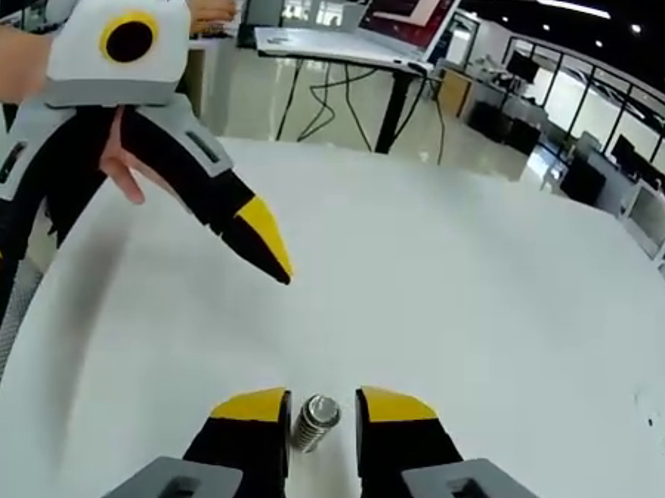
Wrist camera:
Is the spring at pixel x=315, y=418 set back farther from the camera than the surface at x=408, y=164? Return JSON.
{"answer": false}
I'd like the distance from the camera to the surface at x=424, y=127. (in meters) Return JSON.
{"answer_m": 3.408}
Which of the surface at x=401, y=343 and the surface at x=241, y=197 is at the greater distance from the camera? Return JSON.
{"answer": "surface at x=401, y=343"}
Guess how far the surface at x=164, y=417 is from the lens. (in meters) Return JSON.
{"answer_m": 0.135}
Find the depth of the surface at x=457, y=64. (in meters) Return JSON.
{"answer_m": 4.193}
